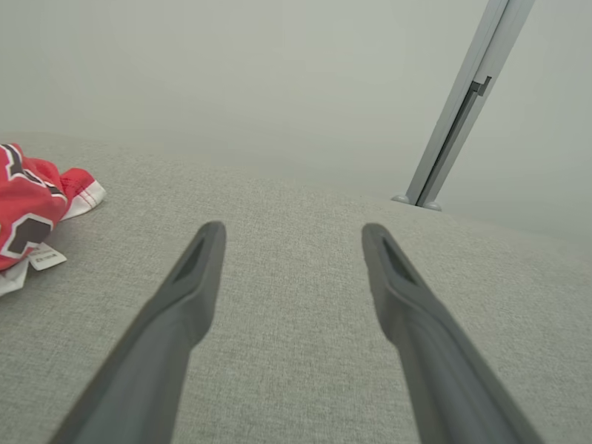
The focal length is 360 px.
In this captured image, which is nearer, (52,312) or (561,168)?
(52,312)

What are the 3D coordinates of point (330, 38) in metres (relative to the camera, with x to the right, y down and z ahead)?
(0.059, -0.310, 0.598)

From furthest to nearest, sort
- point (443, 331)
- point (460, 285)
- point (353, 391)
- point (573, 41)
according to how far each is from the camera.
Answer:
point (573, 41), point (460, 285), point (353, 391), point (443, 331)

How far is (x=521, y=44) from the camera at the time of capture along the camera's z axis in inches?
22.60

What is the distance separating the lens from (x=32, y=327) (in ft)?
0.672

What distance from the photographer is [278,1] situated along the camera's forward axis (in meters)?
0.575

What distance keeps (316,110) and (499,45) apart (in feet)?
1.073

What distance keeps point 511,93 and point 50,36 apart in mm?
832

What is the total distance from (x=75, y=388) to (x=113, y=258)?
0.318ft

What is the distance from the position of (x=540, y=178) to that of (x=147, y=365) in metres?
0.820

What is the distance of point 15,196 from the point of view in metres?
0.193

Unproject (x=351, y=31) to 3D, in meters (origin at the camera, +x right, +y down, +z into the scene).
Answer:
(0.093, -0.318, 0.589)

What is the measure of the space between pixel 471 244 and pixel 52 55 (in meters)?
0.768

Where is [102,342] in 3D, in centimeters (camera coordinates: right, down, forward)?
(-10.8, 6.8, 20.5)

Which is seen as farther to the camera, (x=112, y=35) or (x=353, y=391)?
(x=112, y=35)

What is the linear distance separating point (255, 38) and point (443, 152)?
412mm

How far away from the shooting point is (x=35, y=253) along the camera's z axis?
0.763ft

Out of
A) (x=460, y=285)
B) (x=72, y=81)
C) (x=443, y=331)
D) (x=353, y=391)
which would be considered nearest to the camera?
(x=443, y=331)

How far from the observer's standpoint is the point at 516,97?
62.1 cm

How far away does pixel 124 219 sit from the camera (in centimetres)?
29.7

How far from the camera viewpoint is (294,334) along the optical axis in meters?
0.234

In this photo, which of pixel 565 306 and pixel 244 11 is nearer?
pixel 565 306

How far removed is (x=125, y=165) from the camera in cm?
38.6
